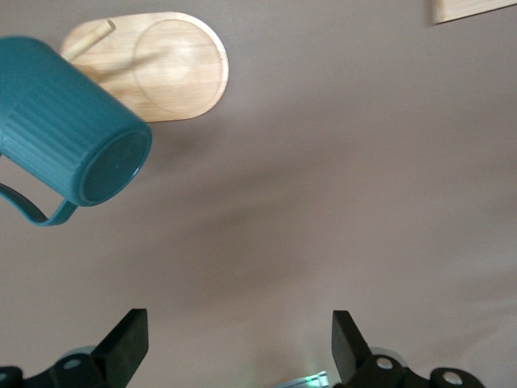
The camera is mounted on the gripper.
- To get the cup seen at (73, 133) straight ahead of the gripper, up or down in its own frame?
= up
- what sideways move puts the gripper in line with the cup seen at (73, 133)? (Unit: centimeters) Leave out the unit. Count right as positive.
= -10.6
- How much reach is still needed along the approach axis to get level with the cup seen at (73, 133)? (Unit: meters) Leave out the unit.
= 0.036
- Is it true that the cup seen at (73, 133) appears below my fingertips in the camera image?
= no
